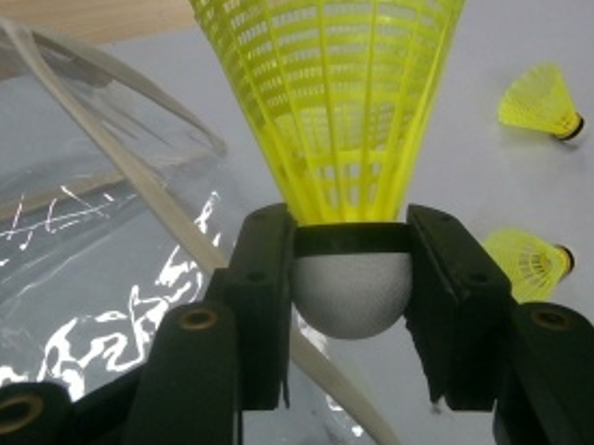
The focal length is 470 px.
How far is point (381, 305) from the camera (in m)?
0.09
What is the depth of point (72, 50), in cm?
20.5
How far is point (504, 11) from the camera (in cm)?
49.9
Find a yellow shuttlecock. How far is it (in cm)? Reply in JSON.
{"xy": [536, 102], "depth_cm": 42.0}
